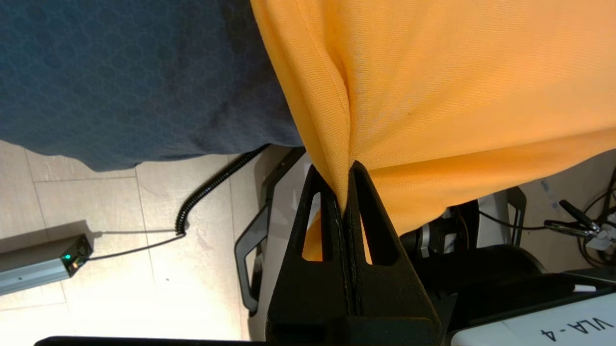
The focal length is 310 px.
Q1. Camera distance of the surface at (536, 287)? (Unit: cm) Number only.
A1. 31.4

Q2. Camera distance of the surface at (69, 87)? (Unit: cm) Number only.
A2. 14.1

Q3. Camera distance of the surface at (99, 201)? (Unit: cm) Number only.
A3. 69.5

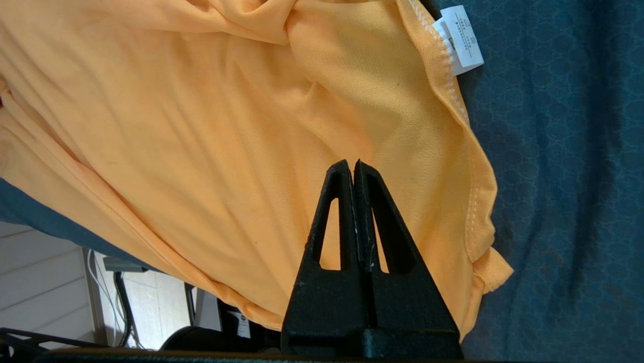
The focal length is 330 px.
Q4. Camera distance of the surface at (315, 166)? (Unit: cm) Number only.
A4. 19.7

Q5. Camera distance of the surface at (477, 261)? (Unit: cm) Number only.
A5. 15.4

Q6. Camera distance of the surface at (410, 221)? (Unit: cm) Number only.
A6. 16.9

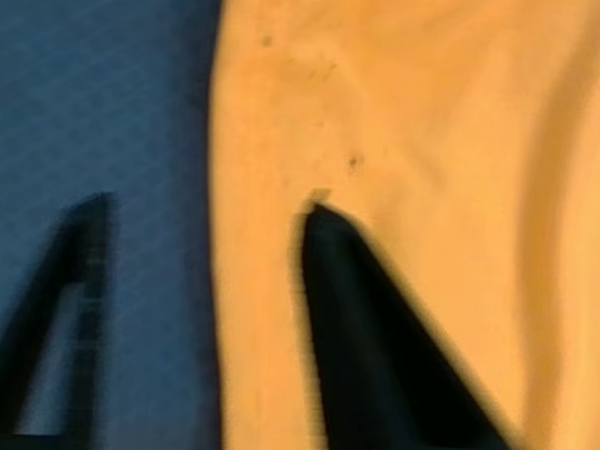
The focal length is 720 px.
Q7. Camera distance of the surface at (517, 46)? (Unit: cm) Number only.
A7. 27.5

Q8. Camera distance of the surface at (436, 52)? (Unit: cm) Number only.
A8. 26.3

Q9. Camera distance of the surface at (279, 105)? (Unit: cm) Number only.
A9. 24.5

